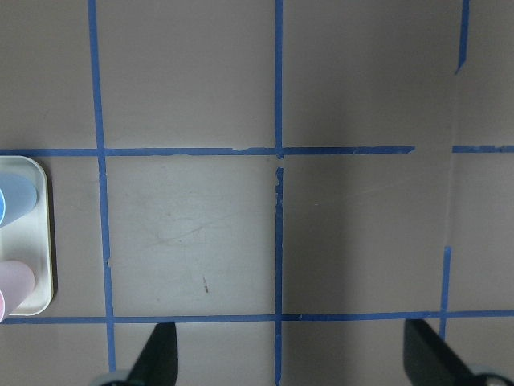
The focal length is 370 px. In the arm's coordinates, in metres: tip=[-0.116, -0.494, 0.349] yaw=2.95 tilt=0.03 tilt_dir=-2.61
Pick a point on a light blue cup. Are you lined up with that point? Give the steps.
Light blue cup: pixel (18, 195)
Going straight down, the gripper lands at: (264, 211)
Gap right in the image ~ -0.301 m
Gap up in the image ~ 0.034 m
Image right, in the arm's axes = (cos(yaw), sin(yaw)) = (cos(2.95), sin(2.95)) = (-0.982, 0.190)
Image up, in the arm's axes = (-sin(yaw), cos(yaw)) = (-0.190, -0.982)
Move = gap right * image right + gap up * image up = -0.301 * (-0.982, 0.190) + 0.034 * (-0.190, -0.982) = (0.289, -0.091) m
New position = tip + move = (-0.116, -0.494) + (0.289, -0.091) = (0.173, -0.585) m
Distance to move = sqrt(0.289**2 + (-0.091)**2) = 0.303 m
Lined up (within 0.02 m)? 0.303 >= 0.02, so no
